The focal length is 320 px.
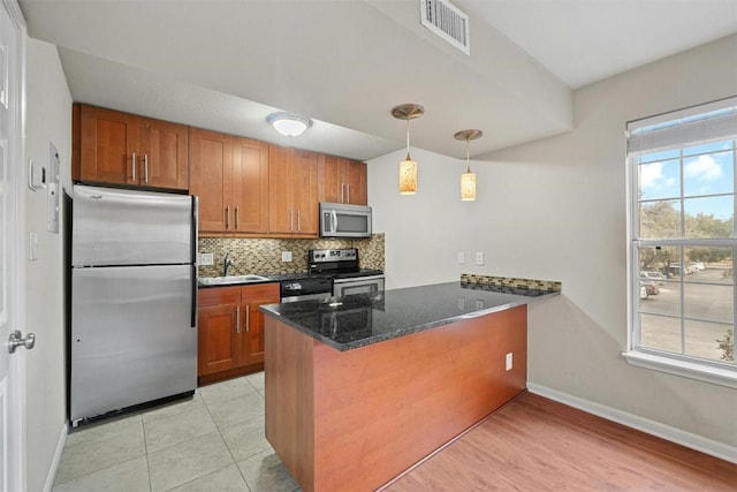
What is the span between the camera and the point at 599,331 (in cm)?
229

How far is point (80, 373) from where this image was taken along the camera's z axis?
2.19 meters

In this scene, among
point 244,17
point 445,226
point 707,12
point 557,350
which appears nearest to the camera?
point 244,17

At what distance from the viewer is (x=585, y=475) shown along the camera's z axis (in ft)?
5.58

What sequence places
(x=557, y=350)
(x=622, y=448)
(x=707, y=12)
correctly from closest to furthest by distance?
1. (x=707, y=12)
2. (x=622, y=448)
3. (x=557, y=350)

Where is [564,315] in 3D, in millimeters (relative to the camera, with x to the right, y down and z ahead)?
(1490, 524, 2459)

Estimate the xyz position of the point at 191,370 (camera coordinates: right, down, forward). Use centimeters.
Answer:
(-144, 101, 264)

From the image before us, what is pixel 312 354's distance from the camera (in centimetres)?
141

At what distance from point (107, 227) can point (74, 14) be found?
1582 millimetres

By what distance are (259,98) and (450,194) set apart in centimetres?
203

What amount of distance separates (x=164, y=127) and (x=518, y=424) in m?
3.66

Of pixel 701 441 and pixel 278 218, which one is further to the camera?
pixel 278 218

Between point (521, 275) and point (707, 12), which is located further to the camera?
point (521, 275)

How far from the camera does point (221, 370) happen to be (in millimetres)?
2914

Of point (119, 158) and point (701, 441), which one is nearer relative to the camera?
point (701, 441)

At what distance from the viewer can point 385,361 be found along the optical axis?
1668 millimetres

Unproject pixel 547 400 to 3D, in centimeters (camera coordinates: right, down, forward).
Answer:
(139, 120, 251)

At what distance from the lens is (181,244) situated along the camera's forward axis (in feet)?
8.46

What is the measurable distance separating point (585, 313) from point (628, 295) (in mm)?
296

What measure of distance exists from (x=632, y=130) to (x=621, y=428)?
1.96 m

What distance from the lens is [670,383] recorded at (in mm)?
1996

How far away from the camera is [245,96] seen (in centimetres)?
172

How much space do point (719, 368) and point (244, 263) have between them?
384 centimetres
